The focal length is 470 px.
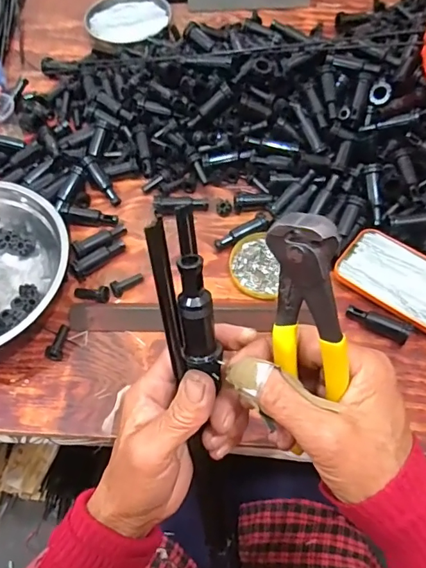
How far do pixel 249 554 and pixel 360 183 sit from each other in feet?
1.499

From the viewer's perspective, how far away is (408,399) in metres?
0.466

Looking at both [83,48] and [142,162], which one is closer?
[142,162]

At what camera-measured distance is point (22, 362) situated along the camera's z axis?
0.494 metres

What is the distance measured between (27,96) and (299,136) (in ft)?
1.289

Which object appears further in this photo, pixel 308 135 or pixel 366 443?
pixel 308 135

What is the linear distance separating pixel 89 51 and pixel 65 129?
0.184m

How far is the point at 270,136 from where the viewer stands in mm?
623

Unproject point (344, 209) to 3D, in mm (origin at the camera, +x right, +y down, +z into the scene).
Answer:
(145, -80, 543)

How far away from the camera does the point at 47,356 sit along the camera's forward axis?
489mm

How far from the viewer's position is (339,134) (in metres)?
0.589

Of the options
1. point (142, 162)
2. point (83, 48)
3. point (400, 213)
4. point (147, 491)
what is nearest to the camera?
point (147, 491)

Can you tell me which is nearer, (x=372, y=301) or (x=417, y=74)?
(x=372, y=301)

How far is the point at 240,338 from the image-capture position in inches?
10.75

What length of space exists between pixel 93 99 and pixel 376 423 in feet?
1.908

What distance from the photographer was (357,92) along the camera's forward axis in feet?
1.996

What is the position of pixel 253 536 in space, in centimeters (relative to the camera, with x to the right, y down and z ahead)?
(4.8, 30.1, 53.7)

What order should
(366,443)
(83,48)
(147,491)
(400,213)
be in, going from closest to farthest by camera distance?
(366,443), (147,491), (400,213), (83,48)

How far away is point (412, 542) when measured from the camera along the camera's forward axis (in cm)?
22.9

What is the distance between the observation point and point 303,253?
8.44 inches

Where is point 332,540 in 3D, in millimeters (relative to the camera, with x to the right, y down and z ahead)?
(132, 284, 499)

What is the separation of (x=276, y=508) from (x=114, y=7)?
31.71 inches

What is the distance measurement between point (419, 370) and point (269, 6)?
662 millimetres
